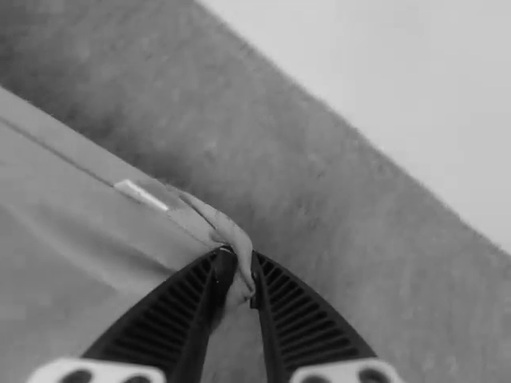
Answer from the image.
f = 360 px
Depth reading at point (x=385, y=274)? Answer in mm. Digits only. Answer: 262
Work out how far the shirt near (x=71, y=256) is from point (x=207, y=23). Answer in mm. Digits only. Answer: 169
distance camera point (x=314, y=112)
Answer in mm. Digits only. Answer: 265
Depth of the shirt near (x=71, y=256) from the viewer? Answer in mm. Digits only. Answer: 153
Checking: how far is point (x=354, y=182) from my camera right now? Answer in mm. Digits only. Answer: 268
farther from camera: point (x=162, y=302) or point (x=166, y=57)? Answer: point (x=166, y=57)
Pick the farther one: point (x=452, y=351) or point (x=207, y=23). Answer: point (x=452, y=351)
